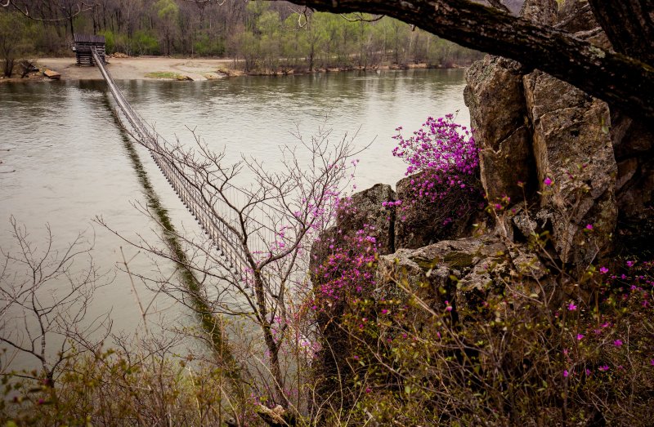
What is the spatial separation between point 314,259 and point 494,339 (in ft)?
20.7

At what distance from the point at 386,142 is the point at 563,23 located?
16.5 meters

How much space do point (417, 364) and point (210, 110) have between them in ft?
95.1

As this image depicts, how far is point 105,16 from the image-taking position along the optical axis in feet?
231

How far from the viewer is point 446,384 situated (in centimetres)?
514

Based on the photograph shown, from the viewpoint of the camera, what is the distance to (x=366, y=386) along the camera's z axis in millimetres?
5707

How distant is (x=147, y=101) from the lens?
116ft

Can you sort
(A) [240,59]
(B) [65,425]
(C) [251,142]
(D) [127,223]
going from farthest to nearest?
(A) [240,59], (C) [251,142], (D) [127,223], (B) [65,425]

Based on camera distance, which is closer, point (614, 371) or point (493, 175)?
point (614, 371)

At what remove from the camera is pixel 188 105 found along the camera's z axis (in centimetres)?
3384

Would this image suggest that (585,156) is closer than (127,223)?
Yes

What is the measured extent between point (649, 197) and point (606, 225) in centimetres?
126

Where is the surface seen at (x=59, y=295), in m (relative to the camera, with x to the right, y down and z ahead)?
(-6.20, 1.89, 11.27)

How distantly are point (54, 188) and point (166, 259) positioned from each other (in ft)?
25.2

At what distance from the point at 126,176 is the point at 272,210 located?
26.2 feet

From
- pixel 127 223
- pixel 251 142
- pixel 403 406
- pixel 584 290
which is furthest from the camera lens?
pixel 251 142

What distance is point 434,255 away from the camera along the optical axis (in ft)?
22.6

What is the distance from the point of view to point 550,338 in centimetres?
404

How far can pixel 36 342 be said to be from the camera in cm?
983

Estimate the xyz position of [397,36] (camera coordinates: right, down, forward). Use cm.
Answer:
(1085, -2722, 7469)

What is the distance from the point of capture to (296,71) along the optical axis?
59875 mm

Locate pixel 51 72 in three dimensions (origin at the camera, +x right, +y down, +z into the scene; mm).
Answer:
(-25756, -13202, 45438)
